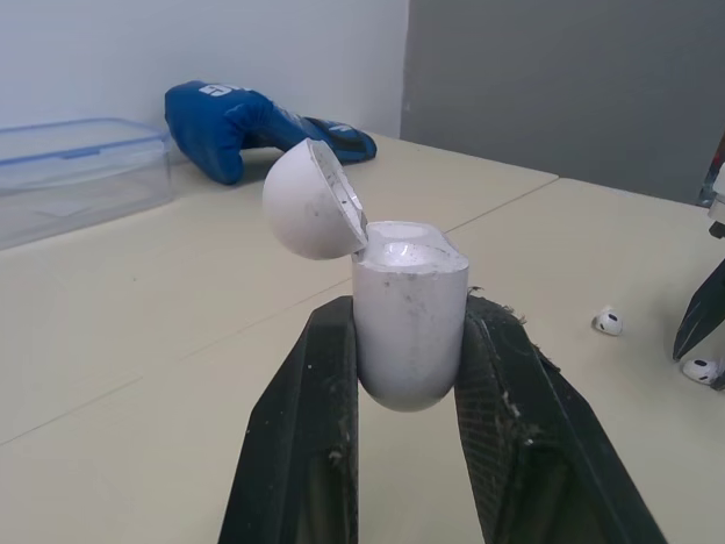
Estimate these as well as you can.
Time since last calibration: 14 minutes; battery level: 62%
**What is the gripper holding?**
The gripper is holding a small white earbud case with its lid open.

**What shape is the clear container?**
Rectangular box

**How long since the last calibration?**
It has been 14 minutes since the last calibration.

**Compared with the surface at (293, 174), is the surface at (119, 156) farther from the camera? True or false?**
True.

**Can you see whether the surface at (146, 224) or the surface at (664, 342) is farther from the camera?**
surface at (146, 224)

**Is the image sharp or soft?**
Slightly soft

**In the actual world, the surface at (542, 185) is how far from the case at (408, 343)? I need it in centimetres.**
58.5

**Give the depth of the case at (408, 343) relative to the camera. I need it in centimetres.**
7.5

